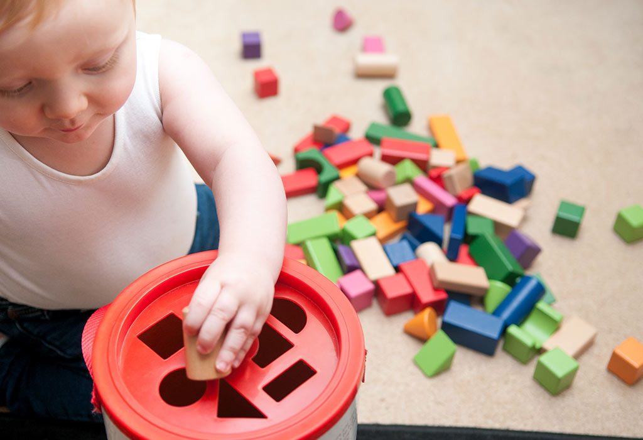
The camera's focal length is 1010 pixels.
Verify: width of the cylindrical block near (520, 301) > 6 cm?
no
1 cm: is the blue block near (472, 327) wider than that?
yes
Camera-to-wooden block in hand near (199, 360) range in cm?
60.3
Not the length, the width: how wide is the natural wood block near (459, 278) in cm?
2.4
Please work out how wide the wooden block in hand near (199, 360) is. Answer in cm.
2.4
